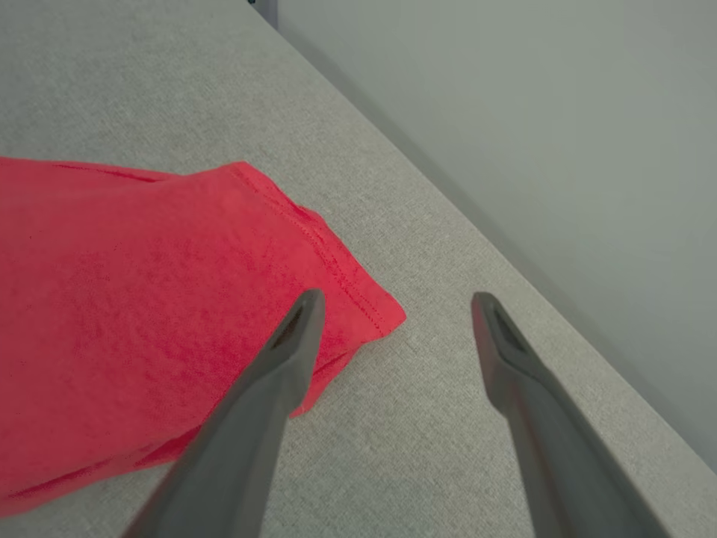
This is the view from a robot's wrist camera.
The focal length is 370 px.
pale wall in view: Yes.
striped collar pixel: Not in this picture.
